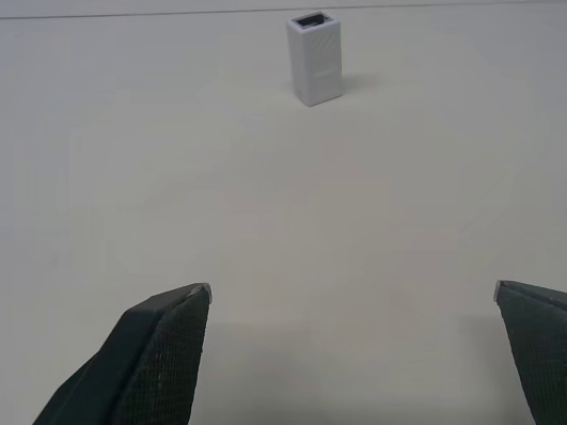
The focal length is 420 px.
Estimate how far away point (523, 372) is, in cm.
8.9
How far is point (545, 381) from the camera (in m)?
0.08
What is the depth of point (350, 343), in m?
0.12
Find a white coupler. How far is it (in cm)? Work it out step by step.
Location: (314, 57)
Endpoints: (290, 62), (340, 56)
Apparent size = sqrt((340 - 290)^2 + (62 - 56)^2) = 50 px
Real size ≈ 2.5 cm
Depth = focal length * real size / apparent size = 420 * 2.5 / 50 = 21.0 cm
